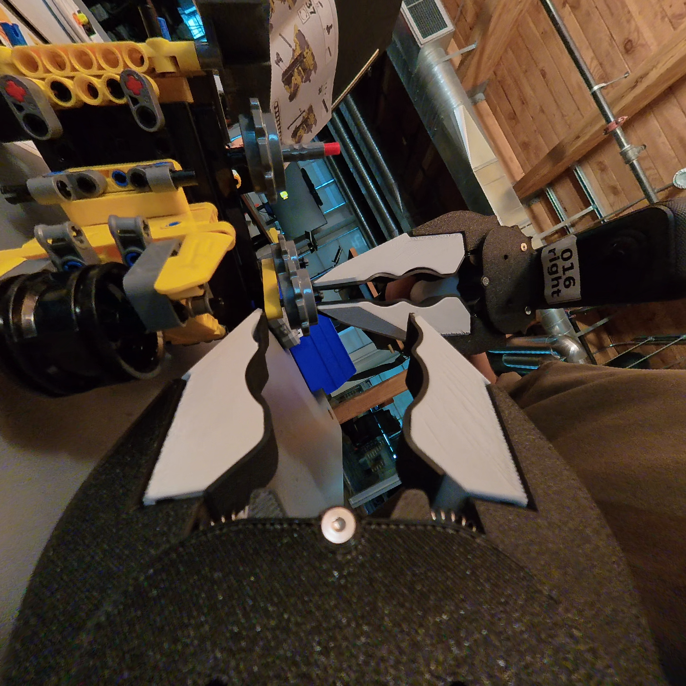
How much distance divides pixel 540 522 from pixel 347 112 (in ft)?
20.808

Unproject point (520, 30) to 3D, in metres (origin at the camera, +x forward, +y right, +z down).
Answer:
(2.479, 1.528, -2.691)

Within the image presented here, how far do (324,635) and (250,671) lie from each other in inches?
0.40

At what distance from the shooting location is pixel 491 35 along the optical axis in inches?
95.96

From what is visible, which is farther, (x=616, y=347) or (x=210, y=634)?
(x=616, y=347)

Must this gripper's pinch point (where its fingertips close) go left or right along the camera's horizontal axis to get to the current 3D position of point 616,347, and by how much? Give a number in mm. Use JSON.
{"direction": "right", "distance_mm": 2763}

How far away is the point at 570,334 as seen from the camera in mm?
2590

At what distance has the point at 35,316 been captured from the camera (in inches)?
2.59

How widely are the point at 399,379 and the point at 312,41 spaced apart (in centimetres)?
291.5

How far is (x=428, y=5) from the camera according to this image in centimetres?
239.5

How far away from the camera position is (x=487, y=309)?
18.7 cm

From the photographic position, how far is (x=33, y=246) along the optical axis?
3.44 inches

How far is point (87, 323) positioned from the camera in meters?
0.067

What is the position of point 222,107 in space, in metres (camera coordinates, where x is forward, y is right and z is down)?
(0.117, -0.049, -0.096)

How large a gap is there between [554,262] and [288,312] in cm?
17.6

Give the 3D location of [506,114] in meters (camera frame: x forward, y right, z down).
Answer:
(2.982, 1.694, -2.367)

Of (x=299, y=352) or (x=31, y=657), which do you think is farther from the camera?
(x=299, y=352)

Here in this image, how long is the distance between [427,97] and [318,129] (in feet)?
9.767

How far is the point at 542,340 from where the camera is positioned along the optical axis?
2.616 metres

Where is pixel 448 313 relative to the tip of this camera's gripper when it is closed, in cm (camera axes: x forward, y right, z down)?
(2.9, 6.7, -0.4)

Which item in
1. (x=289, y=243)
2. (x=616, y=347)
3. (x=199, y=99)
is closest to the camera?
(x=199, y=99)

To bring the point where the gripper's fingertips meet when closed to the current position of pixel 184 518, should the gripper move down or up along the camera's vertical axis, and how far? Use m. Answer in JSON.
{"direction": "down", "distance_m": 0.049}

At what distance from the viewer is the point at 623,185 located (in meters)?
2.329

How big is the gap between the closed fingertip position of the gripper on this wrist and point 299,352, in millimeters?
447

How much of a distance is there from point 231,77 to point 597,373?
411mm

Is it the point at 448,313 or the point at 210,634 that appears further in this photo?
the point at 448,313

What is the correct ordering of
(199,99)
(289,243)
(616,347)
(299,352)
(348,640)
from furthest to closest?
1. (616,347)
2. (299,352)
3. (289,243)
4. (199,99)
5. (348,640)
